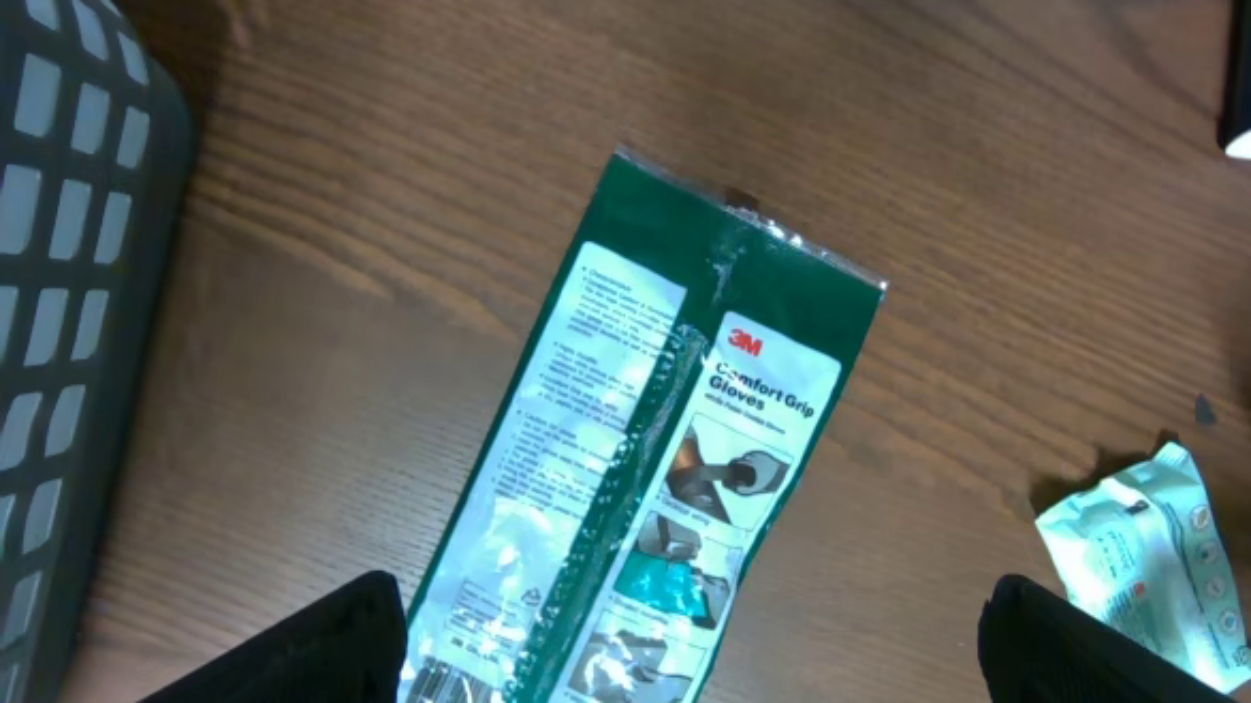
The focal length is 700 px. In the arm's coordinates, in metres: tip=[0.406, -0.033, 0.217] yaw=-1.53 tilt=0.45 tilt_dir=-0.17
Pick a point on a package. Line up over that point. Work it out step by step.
Package: pixel (694, 345)
Where the gripper would land: (637, 435)
Offset right in the picture: about 0.025 m
Offset up in the picture: about 0.040 m
Picture right, in the arm's axes = (cos(yaw), sin(yaw)) = (cos(-1.53), sin(-1.53)) = (0.041, -0.999)
Picture up, in the arm's axes = (-sin(yaw), cos(yaw)) = (0.999, 0.041)
Move = offset right * picture right + offset up * picture up = 0.025 * (0.041, -0.999) + 0.040 * (0.999, 0.041) = (0.041, -0.023) m
Goal = tip + move = (0.406, -0.033) + (0.041, -0.023) = (0.447, -0.056) m
Distance to move = sqrt(0.041^2 + (-0.023)^2) = 0.047 m
Lined up before the move (within 0.02 m)? 0.047 >= 0.02, so no
